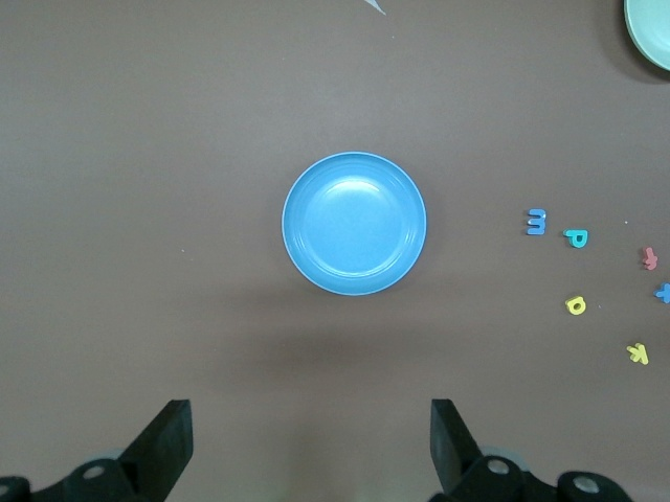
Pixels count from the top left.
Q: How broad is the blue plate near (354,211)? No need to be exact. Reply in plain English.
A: The span of the blue plate near (354,211) from edge to edge is 195 millimetres.
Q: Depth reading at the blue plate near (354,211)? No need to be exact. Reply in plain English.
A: Seen from the camera, the blue plate near (354,211) lies at a depth of 570 millimetres.
